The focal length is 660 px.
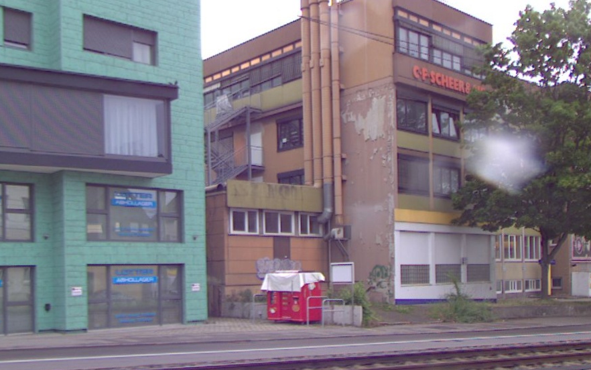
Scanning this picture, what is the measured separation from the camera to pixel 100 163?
24142 millimetres

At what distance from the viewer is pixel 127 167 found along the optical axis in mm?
25362

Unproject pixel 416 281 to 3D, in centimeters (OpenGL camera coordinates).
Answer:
(630, -493, -3494)

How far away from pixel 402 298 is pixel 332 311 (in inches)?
262

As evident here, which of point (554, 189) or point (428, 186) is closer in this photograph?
point (554, 189)

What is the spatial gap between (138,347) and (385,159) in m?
21.8

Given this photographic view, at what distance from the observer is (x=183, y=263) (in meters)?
27.0

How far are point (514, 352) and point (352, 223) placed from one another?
23264mm

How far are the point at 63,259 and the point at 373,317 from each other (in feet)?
39.1

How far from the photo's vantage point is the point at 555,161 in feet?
109

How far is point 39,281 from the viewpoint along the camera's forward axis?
2369cm

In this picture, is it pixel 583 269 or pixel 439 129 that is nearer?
pixel 439 129

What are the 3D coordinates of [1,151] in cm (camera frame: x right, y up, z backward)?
(-1000, 113, -2195)

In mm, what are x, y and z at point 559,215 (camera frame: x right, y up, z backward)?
(12836, -1513, -33438)

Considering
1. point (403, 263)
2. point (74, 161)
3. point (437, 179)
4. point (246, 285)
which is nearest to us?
point (74, 161)

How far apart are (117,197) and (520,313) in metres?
18.2

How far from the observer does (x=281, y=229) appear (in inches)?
1357

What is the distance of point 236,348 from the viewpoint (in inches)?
565

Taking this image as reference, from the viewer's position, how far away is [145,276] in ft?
85.7

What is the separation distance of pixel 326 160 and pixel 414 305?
9875 mm

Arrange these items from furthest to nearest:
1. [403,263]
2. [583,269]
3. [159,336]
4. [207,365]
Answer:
1. [583,269]
2. [403,263]
3. [159,336]
4. [207,365]

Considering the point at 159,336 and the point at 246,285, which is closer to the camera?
the point at 159,336

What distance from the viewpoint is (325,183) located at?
36.0 m
